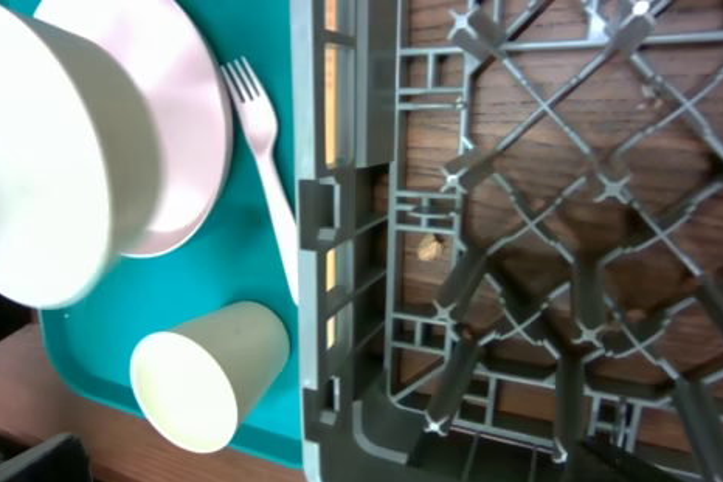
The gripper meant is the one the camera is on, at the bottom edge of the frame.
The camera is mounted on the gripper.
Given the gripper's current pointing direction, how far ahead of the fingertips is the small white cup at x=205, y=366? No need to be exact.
16 centimetres in the pointing direction.
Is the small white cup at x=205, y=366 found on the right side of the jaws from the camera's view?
No
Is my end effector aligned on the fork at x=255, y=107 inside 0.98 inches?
No
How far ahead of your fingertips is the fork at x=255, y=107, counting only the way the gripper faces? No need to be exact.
24 centimetres along the approach axis.
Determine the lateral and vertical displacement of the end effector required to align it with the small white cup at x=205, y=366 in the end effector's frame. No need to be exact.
Move 7 centimetres left and 9 centimetres down.
